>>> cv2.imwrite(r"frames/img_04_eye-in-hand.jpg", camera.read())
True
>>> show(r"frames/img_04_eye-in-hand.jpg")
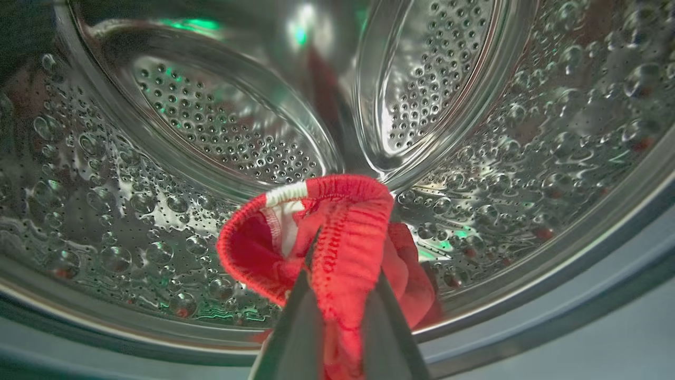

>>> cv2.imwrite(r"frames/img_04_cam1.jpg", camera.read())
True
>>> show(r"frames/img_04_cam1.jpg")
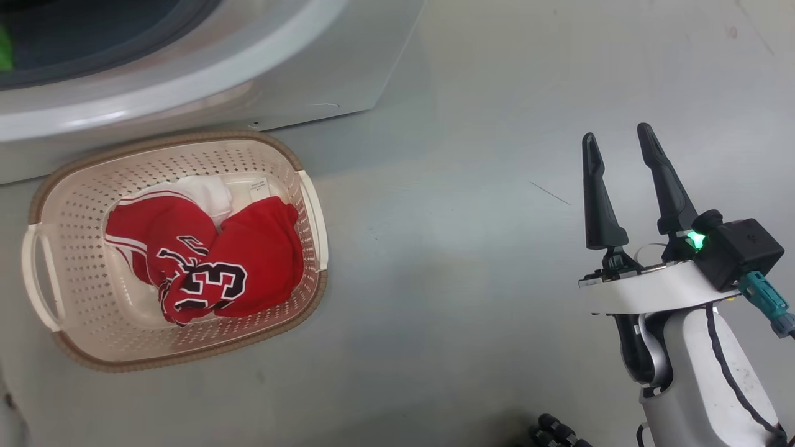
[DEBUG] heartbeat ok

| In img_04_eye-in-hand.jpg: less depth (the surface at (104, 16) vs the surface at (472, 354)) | The surface at (472, 354) |
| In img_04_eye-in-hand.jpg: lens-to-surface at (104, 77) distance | 9 in |
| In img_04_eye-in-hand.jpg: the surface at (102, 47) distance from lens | 9 in |
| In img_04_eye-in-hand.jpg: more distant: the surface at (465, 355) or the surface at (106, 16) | The surface at (106, 16) |
